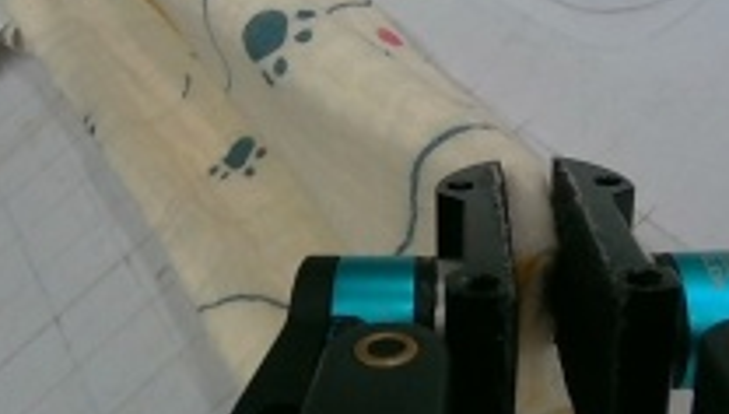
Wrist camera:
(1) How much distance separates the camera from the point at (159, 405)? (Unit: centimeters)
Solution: 17.9 cm.
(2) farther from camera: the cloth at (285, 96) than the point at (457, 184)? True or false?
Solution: True
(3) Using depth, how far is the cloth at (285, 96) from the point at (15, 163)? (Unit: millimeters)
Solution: Somewhere around 132 mm.
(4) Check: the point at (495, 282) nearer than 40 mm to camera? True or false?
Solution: False
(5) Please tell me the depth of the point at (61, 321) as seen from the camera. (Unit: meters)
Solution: That's 0.209 m.
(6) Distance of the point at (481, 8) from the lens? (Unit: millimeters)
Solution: 203 mm.
